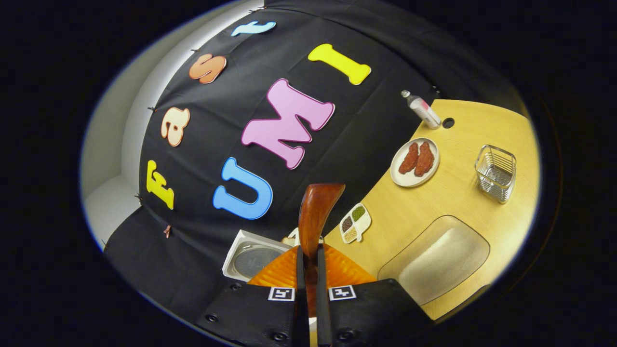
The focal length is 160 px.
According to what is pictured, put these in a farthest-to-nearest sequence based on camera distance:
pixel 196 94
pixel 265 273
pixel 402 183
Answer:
pixel 196 94
pixel 402 183
pixel 265 273

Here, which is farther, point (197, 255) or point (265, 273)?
point (197, 255)

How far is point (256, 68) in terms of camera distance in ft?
1.693

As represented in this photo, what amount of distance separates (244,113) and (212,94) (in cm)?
23.7

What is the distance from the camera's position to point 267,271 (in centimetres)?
8.7

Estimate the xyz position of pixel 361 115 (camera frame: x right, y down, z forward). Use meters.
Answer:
(0.231, -0.307, 0.605)

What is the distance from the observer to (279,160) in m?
0.680

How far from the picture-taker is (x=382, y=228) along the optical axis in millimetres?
452

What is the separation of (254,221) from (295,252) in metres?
0.748

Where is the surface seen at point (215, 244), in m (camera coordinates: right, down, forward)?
(-0.589, 0.483, 0.754)

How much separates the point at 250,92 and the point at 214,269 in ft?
4.178

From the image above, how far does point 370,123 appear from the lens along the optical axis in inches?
24.29

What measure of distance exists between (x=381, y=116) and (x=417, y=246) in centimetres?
60.6

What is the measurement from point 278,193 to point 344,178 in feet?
1.058

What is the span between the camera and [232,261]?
37.0 centimetres

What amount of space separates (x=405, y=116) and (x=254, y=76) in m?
0.750

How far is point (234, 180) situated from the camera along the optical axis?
712 mm

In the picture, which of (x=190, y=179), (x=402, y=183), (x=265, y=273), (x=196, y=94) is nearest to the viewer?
(x=265, y=273)

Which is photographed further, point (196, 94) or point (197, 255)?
point (197, 255)

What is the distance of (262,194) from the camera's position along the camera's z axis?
2.417 ft

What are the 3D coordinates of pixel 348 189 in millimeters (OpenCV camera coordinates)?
(191, 67, 731)

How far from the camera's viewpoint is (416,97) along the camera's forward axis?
0.354 metres

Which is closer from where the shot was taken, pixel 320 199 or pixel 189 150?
pixel 320 199
